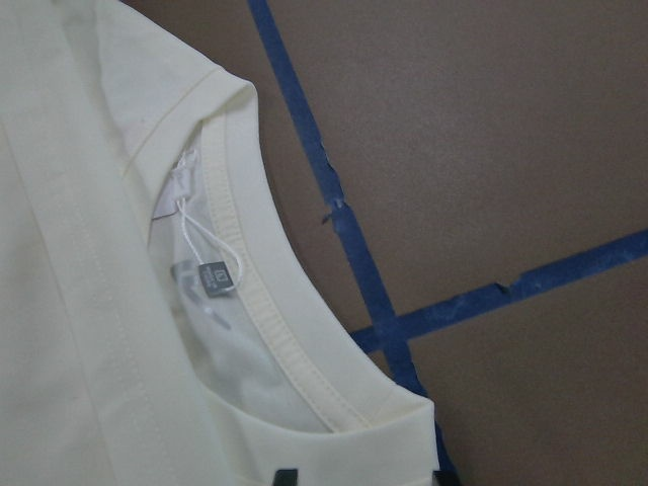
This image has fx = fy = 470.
[INFO] sensor-to-surface at 195,338 distance: 19.0 centimetres
[INFO] measured depth of the surface at 560,461: 16.2 centimetres
[INFO] depth of the surface at 287,92: 23.5 centimetres
[INFO] measured distance the surface at 195,338 to the surface at 497,105: 17.2 centimetres
[INFO] nearer the camera, the surface at 497,105 or the surface at 631,419: the surface at 631,419
[INFO] the surface at 359,131 distance from lens: 22.3 centimetres
